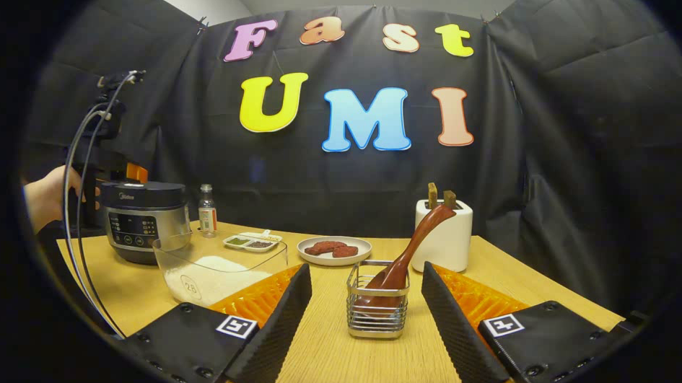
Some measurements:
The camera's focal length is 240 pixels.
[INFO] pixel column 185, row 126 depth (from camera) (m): 0.925
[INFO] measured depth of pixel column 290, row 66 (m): 0.906
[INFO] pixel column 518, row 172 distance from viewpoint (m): 0.763
